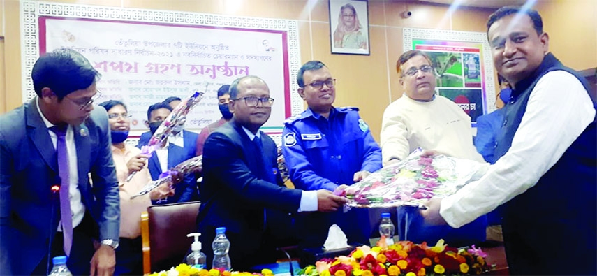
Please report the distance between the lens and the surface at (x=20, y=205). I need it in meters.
It's roughly 1.530 meters from the lens.

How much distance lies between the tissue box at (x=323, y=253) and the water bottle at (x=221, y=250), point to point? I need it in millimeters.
Around 361 millimeters, point to point.

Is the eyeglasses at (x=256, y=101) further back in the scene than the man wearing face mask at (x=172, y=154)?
Nope.

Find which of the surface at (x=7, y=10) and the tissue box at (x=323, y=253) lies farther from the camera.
The more distant is the surface at (x=7, y=10).

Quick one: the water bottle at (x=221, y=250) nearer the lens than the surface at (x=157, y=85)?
Yep.

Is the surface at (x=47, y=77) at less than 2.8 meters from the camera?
Yep.

